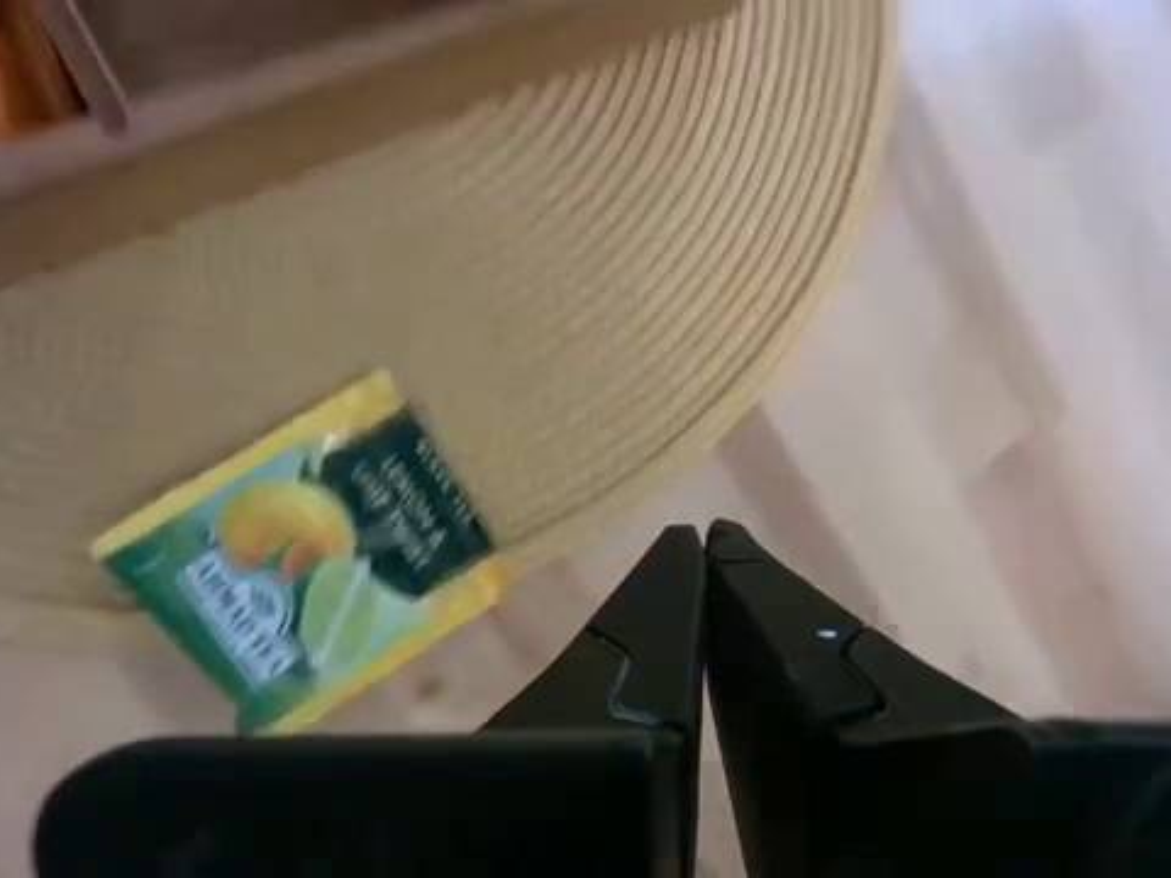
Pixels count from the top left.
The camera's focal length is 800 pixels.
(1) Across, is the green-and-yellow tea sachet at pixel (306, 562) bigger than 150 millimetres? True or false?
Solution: false
